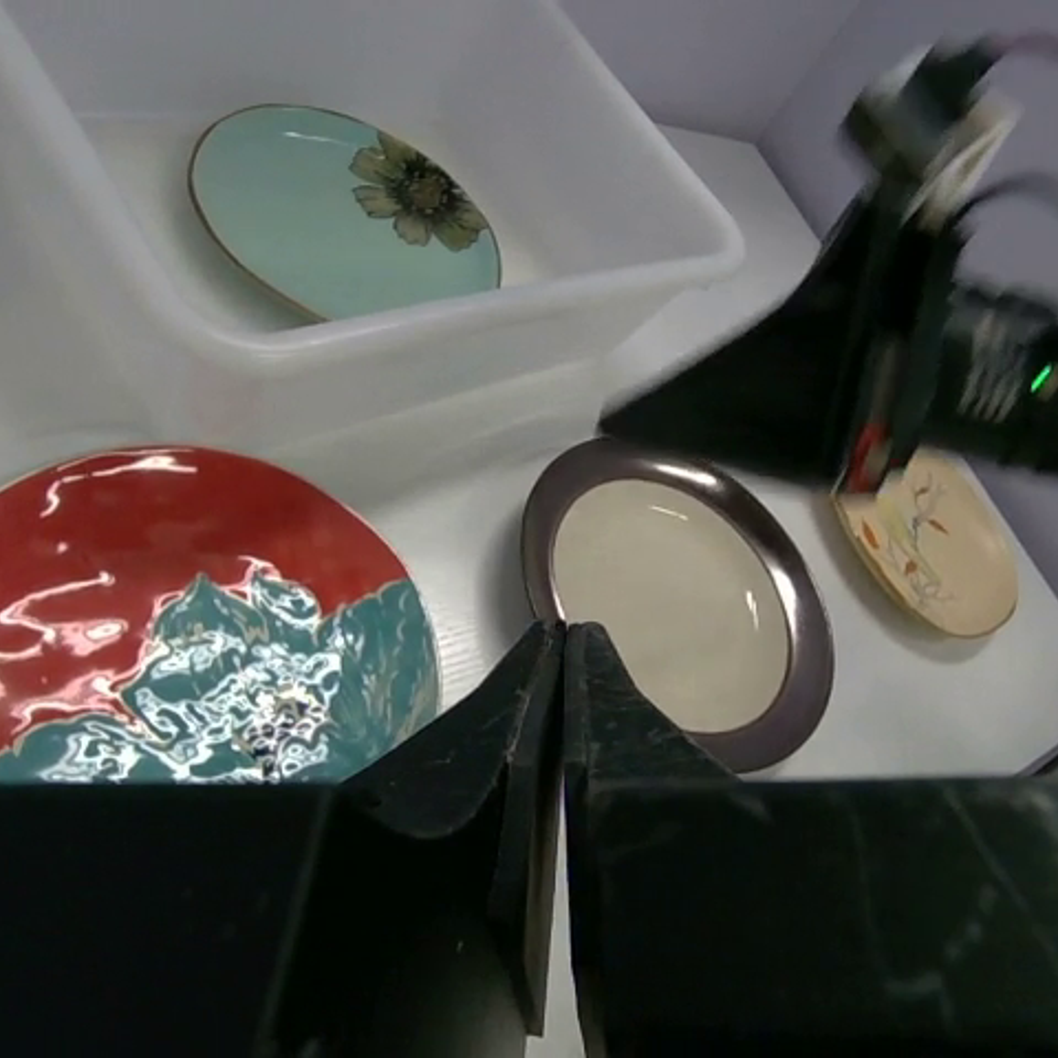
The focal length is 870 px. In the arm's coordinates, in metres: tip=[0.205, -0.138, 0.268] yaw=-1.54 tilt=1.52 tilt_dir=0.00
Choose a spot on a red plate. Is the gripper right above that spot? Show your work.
Red plate: pixel (131, 607)
Where the gripper would land: (256, 924)
Error right in the picture ≈ -0.079 m
Error up in the picture ≈ 0.119 m
Picture right, in the arm's axes = (cos(yaw), sin(yaw)) = (cos(-1.54), sin(-1.54)) = (0.031, -1.000)
Picture up, in the arm's axes = (-sin(yaw), cos(yaw)) = (1.000, 0.031)
Move = error right × picture right + error up × picture up = -0.079 × (0.031, -1.000) + 0.119 × (1.000, 0.031) = (0.117, 0.083) m
Goal = tip + move = (0.205, -0.138) + (0.117, 0.083) = (0.322, -0.055) m
Distance to move = √(0.117² + 0.083²) = 0.143 m
Lined up (within 0.02 m)? 0.143 ≥ 0.02, so no
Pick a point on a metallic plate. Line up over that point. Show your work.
Metallic plate: pixel (679, 598)
Where the gripper would land: (256, 924)
Error right in the picture ≈ 0.209 m
Error up in the picture ≈ 0.210 m
Picture right, in the arm's axes = (cos(yaw), sin(yaw)) = (cos(-1.54), sin(-1.54)) = (0.031, -1.000)
Picture up, in the arm's axes = (-sin(yaw), cos(yaw)) = (1.000, 0.031)
Move = error right × picture right + error up × picture up = 0.209 × (0.031, -1.000) + 0.210 × (1.000, 0.031) = (0.216, -0.202) m
Goal = tip + move = (0.205, -0.138) + (0.216, -0.202) = (0.421, -0.340) m
Distance to move = √(0.216² + (-0.202)²) = 0.296 m
Already lined up (within 0.02 m)? 0.296 ≥ 0.02, so no
